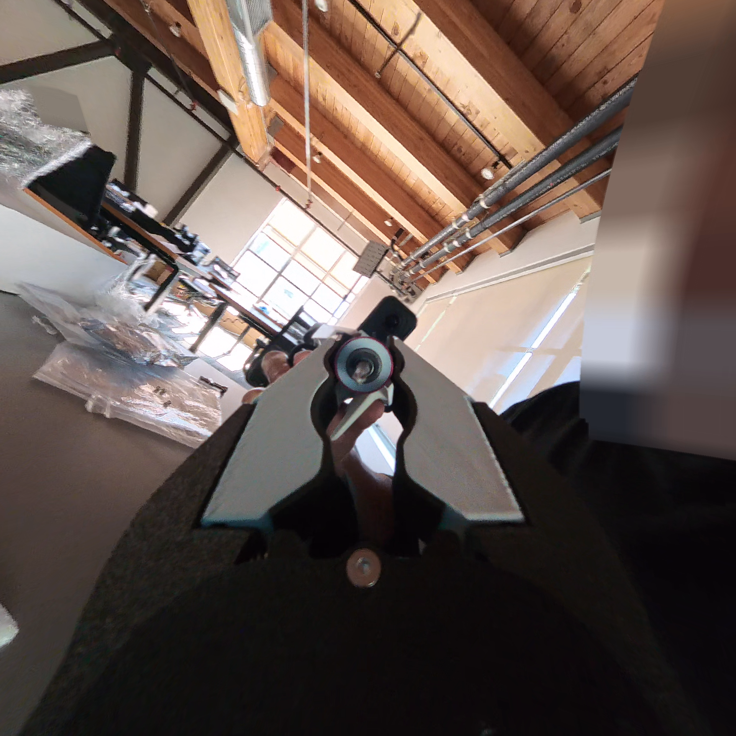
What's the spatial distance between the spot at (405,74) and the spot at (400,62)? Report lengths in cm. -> Somewhere around 11.3 centimeters.
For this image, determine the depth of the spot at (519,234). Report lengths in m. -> Depth: 3.758 meters.
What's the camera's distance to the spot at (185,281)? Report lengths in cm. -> Close to 395.0 centimeters.
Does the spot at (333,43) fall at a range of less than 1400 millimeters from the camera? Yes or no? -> no
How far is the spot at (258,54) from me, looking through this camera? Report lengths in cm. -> Looks like 329.2 centimeters.
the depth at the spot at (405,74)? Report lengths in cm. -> About 305.6 centimeters from the camera.
